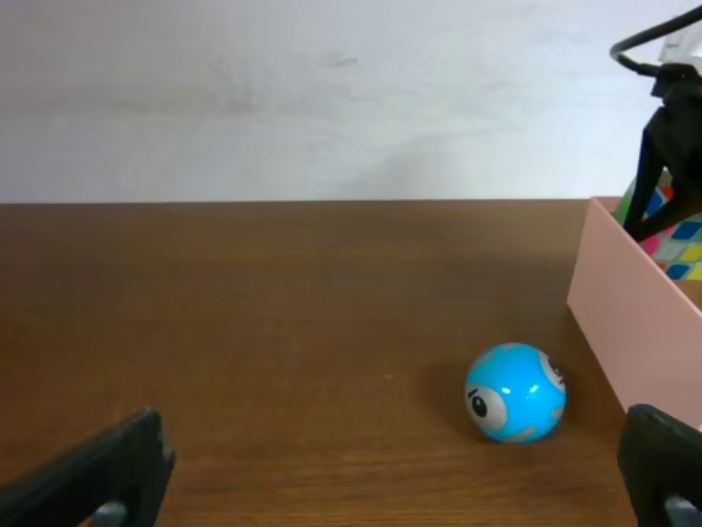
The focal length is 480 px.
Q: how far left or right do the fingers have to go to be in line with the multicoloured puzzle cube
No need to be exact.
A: Right: 8 inches
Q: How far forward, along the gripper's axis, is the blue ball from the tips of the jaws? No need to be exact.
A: 5 inches
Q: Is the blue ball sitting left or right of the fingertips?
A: Right
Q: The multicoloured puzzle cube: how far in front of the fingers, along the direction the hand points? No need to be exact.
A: 9 inches
